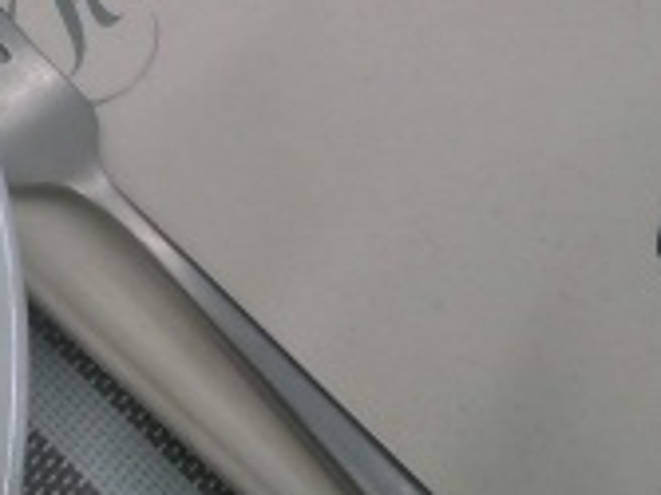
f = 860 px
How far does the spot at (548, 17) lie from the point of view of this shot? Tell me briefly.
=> From the lens, the spot at (548, 17) is about 18.9 cm away.
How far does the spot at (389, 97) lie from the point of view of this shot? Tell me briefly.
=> From the lens, the spot at (389, 97) is about 17.0 cm away.
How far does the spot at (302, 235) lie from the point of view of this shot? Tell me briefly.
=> From the lens, the spot at (302, 235) is about 15.7 cm away.
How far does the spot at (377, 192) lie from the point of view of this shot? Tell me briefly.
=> From the lens, the spot at (377, 192) is about 16.4 cm away.
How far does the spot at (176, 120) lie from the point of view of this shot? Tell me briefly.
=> From the lens, the spot at (176, 120) is about 15.5 cm away.
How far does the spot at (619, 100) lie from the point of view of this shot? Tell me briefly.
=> From the lens, the spot at (619, 100) is about 18.8 cm away.
